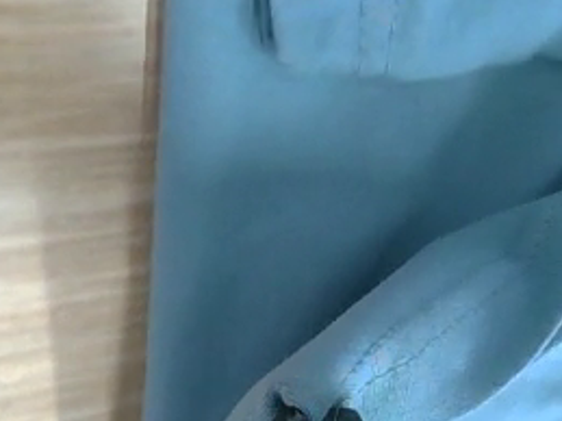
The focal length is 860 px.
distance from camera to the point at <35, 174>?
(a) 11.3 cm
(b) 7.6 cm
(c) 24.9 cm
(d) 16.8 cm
(d) 16.8 cm
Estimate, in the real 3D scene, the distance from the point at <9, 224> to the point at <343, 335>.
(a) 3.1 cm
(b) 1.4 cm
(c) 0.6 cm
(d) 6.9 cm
(d) 6.9 cm
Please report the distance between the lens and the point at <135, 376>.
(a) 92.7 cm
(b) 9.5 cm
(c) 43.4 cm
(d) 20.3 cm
(d) 20.3 cm
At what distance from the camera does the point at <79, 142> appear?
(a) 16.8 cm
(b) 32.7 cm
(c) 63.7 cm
(a) 16.8 cm
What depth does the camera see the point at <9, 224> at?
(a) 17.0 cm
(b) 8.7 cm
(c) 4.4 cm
(a) 17.0 cm
